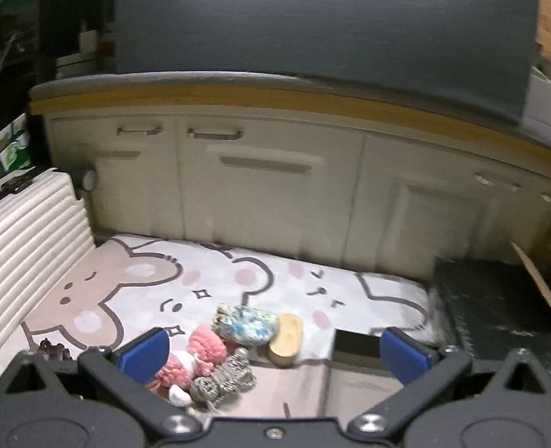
The estimated depth of point (40, 253) from the camera is 21.1 inches.
Of the two, point (312, 131) and point (102, 242), the one nearest the camera is point (312, 131).
From the lens, point (164, 33) is about 20.8 inches away.
Point (525, 170) and point (124, 234) differ in depth, and the closer of them is point (525, 170).
From where the picture was taken, point (504, 135) is about 15.9 inches away.
As the crow flies, point (164, 33) to point (124, 234) is 18.5 inches.
Point (312, 131) and point (40, 253) sit about 23.0 inches from each other.
